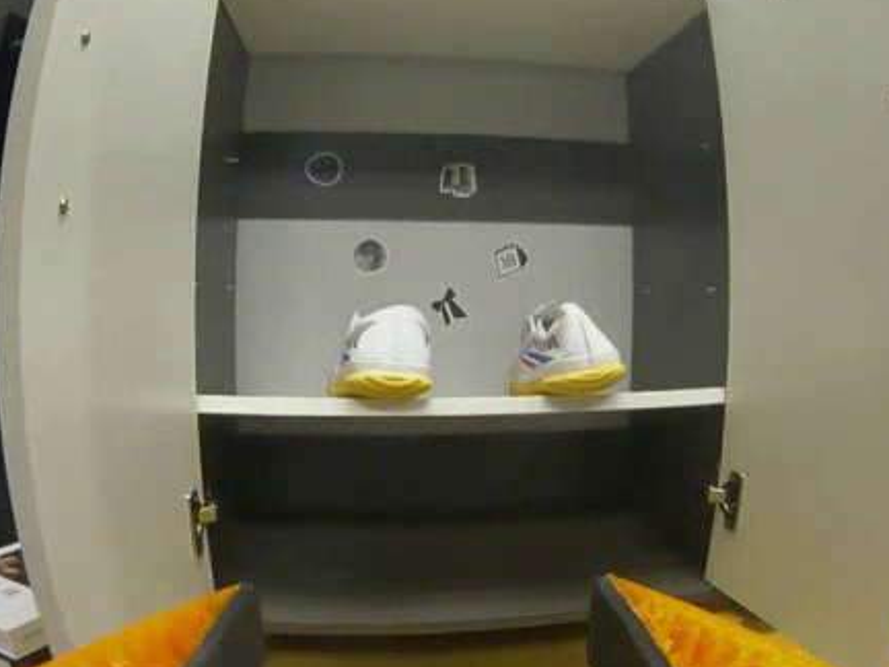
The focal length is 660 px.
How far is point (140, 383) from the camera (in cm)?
37.8
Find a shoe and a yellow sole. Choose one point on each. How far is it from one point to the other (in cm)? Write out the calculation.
Shoe: at (566, 357), depth ≈ 48.1 cm
Yellow sole: at (383, 388), depth ≈ 48.1 cm
Offset across the image ≈ 13.8 cm
Depth offset = 48.1 − 48.1 = 0.0 cm
Distance = √(offset across the image² + depth offset²) = √(13.8² + 0.0²) = 13.8 cm
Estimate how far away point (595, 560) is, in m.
0.56
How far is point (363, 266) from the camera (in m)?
0.76
